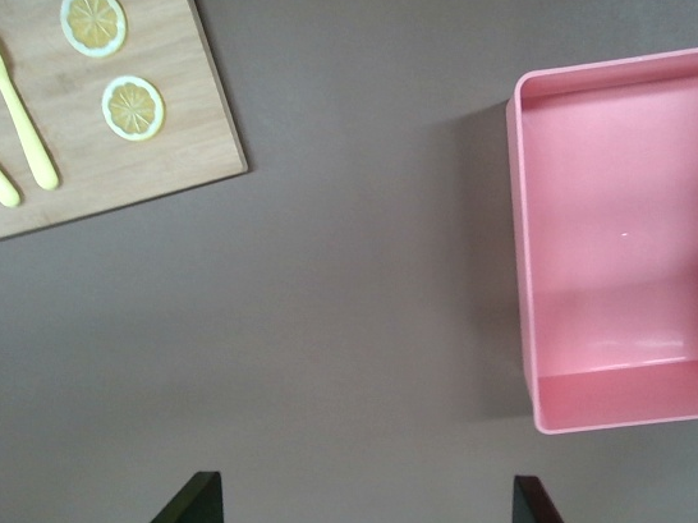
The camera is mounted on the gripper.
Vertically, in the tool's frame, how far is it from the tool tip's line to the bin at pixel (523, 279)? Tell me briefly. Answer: Around 48 mm up, I think.
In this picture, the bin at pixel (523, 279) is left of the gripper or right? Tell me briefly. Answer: right
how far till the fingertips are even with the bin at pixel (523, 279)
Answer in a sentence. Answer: I'd say 316 mm.
